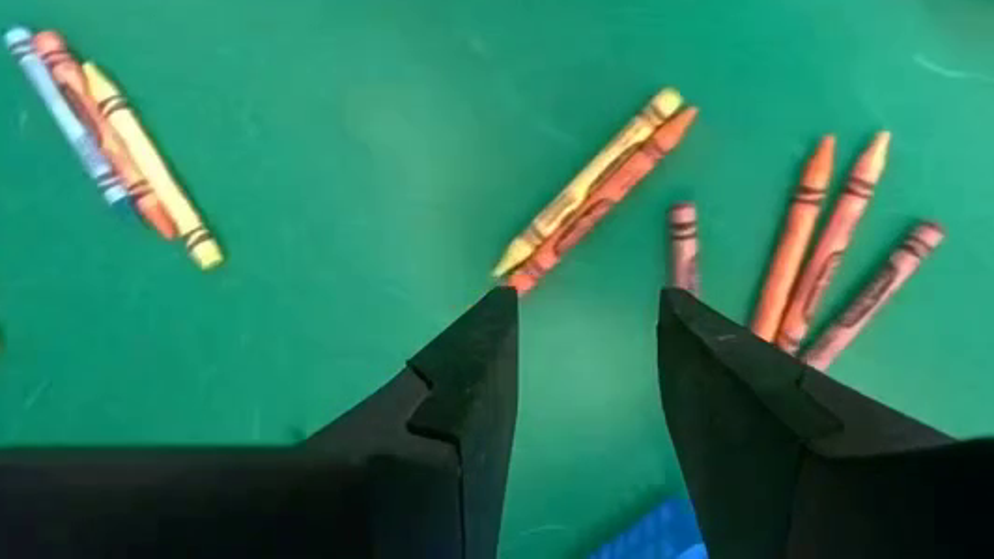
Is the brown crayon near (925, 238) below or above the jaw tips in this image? above
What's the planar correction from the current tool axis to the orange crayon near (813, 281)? right: 0.086 m, down: 0.042 m
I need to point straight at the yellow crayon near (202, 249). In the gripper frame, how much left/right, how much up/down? left: 0.142 m, down: 0.039 m
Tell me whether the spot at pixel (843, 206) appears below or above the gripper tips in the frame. above
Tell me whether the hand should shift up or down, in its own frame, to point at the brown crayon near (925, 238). down
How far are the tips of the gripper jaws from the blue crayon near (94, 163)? about 0.227 m
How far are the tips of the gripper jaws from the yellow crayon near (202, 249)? about 0.188 m
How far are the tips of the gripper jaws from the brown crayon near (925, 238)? about 0.161 m
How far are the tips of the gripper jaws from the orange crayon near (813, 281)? about 0.138 m
